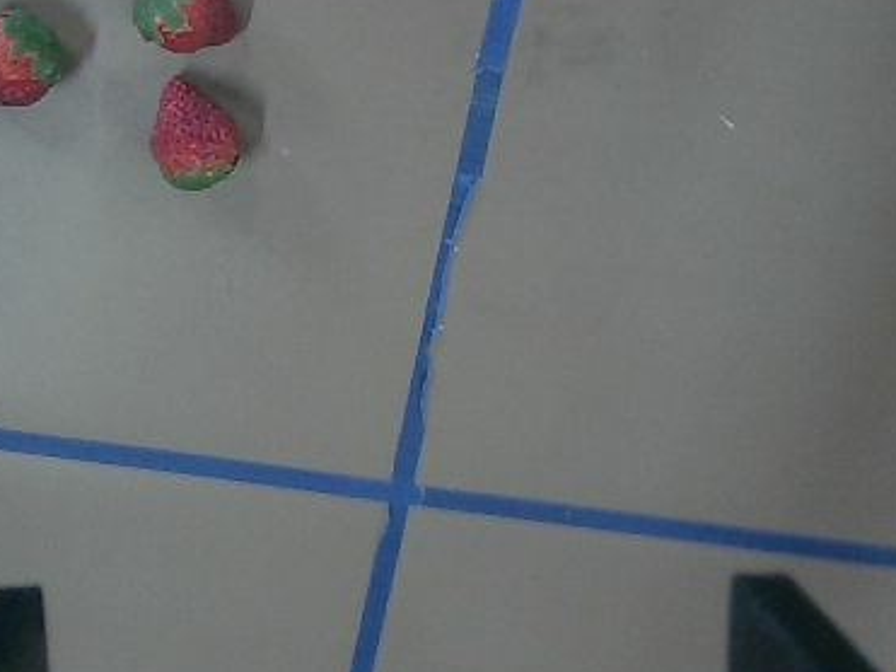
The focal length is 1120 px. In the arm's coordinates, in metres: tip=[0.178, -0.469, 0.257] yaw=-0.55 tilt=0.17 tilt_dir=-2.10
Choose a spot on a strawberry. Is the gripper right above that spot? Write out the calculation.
Strawberry: pixel (199, 151)
Going straight down, the gripper lands at: (331, 168)
Offset right in the picture ≈ -0.045 m
Offset up in the picture ≈ 0.014 m
Picture right, in the arm's axes = (cos(yaw), sin(yaw)) = (cos(-0.55), sin(-0.55)) = (0.853, -0.523)
Picture up, in the arm's axes = (-sin(yaw), cos(yaw)) = (0.523, 0.853)
Move = offset right × picture right + offset up × picture up = -0.045 × (0.853, -0.523) + 0.014 × (0.523, 0.853) = (-0.031, 0.035) m
New position = tip + move = (0.178, -0.469) + (-0.031, 0.035) = (0.147, -0.434) m
Distance to move = √((-0.031)² + 0.035²) = 0.047 m
Lined up (within 0.02 m)? 0.047 ≥ 0.02, so no
